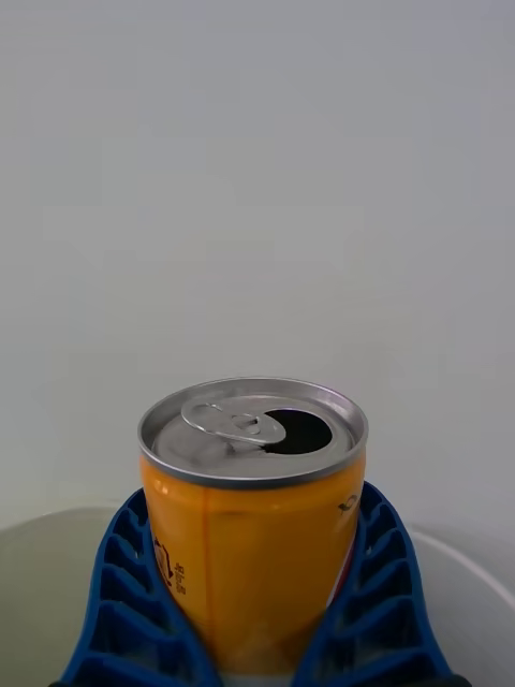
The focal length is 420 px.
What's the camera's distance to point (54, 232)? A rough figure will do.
34 cm
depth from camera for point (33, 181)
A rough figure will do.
34 cm
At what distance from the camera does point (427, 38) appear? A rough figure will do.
29 cm
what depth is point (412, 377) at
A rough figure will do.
31 cm
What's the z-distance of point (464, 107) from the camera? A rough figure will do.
29 cm
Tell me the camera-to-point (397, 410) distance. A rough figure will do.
31 cm
